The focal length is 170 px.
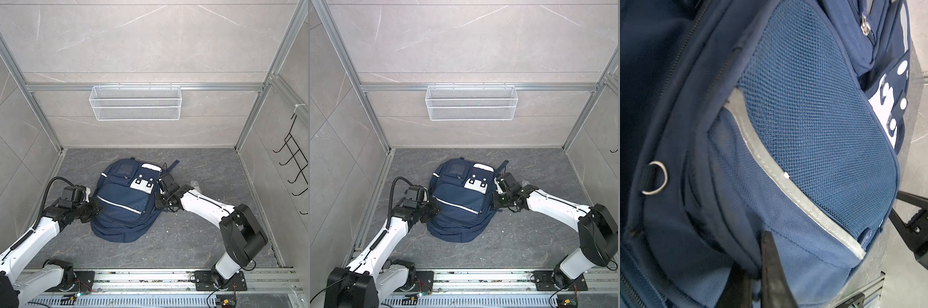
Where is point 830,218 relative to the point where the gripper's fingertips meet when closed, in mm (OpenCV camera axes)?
(53, -1, 45)

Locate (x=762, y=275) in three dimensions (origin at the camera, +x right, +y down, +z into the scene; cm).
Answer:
(-0.5, 4.5, 7.1)

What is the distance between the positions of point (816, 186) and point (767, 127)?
58mm

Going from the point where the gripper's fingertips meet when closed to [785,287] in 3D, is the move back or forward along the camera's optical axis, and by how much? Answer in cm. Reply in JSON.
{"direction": "back", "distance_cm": 2.7}

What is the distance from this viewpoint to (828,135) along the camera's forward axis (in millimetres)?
125

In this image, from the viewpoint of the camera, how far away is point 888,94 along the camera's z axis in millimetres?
215

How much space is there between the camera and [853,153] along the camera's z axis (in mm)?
154

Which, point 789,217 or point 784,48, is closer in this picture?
point 784,48

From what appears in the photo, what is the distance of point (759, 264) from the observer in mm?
74

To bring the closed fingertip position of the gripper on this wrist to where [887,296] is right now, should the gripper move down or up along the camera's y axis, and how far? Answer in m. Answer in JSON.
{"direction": "down", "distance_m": 0.439}

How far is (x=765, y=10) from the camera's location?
0.244 feet

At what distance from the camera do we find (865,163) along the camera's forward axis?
16.9cm

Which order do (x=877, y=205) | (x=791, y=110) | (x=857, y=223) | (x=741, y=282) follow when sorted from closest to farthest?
(x=741, y=282) → (x=791, y=110) → (x=857, y=223) → (x=877, y=205)

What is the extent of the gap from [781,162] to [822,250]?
8.4 cm

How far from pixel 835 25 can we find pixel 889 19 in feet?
0.368

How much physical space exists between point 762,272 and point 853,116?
0.123 m

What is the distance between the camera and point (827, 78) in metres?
0.113

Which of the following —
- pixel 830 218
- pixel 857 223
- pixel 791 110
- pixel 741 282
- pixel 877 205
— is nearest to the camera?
pixel 741 282

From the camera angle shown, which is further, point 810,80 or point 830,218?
point 830,218

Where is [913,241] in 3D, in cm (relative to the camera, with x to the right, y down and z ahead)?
(17.2, 10.2, 23.8)

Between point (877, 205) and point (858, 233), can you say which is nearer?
point (858, 233)

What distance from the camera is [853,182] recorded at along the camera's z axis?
0.159 meters

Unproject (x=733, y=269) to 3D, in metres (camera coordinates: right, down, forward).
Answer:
(-0.018, 0.046, 0.074)

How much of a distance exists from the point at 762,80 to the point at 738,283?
0.266 feet

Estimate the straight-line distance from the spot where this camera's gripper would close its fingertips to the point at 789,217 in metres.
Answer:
0.025

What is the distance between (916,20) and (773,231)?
2.272ft

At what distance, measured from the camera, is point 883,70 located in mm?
196
